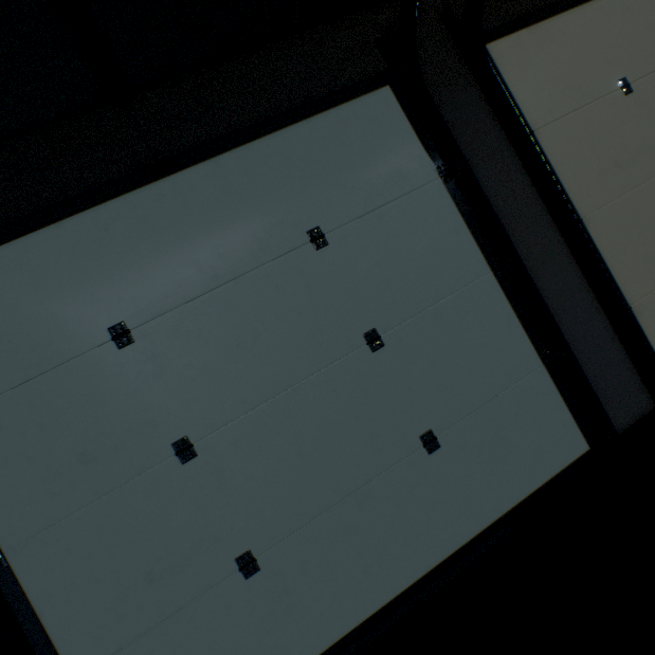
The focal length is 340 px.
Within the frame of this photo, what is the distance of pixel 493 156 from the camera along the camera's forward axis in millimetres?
1727

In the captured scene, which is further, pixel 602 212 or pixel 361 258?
pixel 602 212

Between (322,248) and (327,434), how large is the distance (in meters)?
0.81

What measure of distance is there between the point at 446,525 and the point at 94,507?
1426 mm

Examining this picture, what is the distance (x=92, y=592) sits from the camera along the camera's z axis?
4.10ft

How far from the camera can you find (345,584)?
1.40m

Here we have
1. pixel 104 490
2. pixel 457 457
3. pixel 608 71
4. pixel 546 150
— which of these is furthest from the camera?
pixel 608 71

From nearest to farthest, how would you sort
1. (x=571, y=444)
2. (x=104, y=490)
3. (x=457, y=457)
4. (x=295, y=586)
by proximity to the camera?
(x=104, y=490) < (x=295, y=586) < (x=457, y=457) < (x=571, y=444)

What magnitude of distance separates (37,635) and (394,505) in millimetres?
1385

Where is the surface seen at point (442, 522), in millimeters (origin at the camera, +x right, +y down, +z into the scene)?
(506, 853, 1496)

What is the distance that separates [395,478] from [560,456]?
0.83 meters

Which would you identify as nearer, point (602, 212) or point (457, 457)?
point (457, 457)

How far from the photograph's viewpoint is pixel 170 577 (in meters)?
1.30

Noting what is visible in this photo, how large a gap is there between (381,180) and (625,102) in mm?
1532

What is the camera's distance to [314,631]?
1.37 metres

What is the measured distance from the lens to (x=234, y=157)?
147 cm

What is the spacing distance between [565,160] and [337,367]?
64.0 inches

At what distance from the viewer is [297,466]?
1.41m

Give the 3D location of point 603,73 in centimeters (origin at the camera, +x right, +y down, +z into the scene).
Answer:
(152, -140, 186)

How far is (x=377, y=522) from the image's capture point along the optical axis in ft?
4.75

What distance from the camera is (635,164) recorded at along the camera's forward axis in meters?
1.85

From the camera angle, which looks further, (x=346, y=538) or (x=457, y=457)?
(x=457, y=457)

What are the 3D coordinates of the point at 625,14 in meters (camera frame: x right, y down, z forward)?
(1.70, -1.79, 1.93)
